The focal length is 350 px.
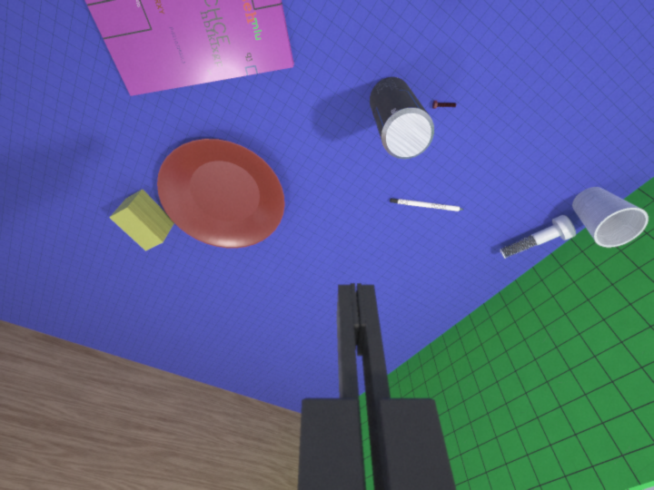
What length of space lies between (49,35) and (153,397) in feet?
2.297

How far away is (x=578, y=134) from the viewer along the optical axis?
0.491 metres

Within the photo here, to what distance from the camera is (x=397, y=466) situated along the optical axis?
8.1 centimetres

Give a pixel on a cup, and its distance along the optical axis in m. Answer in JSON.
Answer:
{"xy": [603, 207], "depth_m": 0.497}

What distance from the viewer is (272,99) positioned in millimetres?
461

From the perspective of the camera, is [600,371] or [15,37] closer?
[15,37]

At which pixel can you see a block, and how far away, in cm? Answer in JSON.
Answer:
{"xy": [143, 220], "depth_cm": 51.8}

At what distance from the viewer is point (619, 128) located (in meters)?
0.485

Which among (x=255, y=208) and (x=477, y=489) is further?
(x=477, y=489)

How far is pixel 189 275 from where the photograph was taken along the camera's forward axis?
65.3 centimetres

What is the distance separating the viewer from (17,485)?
58.5 centimetres

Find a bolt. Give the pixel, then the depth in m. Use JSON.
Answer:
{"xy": [442, 104], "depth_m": 0.459}

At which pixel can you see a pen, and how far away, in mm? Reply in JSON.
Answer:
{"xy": [425, 204], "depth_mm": 552}

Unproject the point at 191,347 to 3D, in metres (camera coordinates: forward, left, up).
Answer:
(0.786, 0.302, -0.227)

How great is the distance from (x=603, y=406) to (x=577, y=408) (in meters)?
0.039

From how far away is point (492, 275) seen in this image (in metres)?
0.654

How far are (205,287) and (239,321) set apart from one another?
0.111 metres

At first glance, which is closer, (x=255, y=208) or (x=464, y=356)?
(x=255, y=208)

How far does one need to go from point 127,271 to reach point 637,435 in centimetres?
84.6

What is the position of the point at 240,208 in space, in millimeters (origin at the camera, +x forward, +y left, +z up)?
(559, 137, 58)

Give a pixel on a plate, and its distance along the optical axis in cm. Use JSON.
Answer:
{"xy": [221, 193], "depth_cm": 54.2}

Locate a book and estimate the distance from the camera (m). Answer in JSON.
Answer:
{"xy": [192, 40], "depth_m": 0.408}

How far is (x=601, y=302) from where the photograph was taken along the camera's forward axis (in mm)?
615
